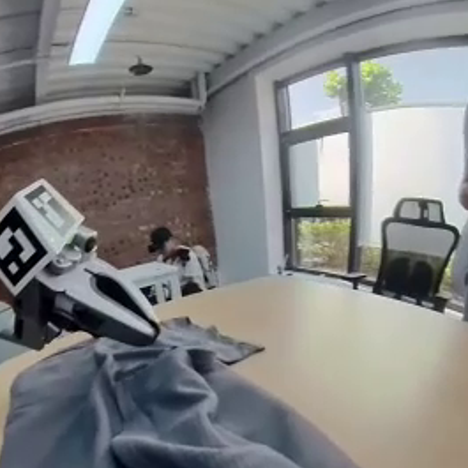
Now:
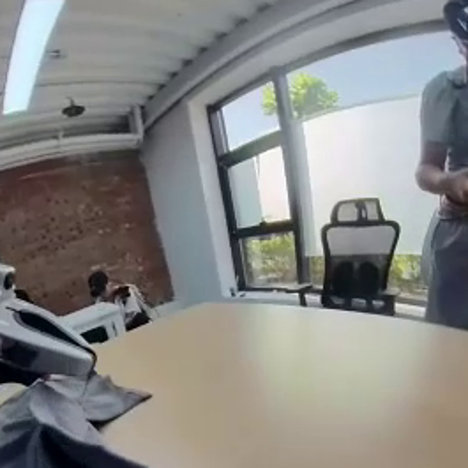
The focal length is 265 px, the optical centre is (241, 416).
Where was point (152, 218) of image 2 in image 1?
[206, 186]
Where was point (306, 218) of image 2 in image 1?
[364, 207]
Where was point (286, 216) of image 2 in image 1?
[345, 202]
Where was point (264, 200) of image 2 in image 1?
[322, 183]
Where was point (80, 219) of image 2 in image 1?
[133, 178]
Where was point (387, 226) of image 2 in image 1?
[447, 231]
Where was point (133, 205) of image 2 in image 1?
[188, 171]
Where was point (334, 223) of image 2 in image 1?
[395, 218]
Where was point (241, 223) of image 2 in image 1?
[296, 203]
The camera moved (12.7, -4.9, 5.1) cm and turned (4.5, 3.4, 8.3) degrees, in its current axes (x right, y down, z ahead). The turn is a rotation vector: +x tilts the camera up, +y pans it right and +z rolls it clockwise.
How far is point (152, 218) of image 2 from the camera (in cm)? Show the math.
In image 1: (206, 186)
Lens distortion: too large to triangulate
Depth by eye ≈ 296.4 cm
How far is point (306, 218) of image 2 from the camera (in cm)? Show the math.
In image 1: (364, 207)
Lens distortion: too large to triangulate
Depth by eye ≈ 205.3 cm
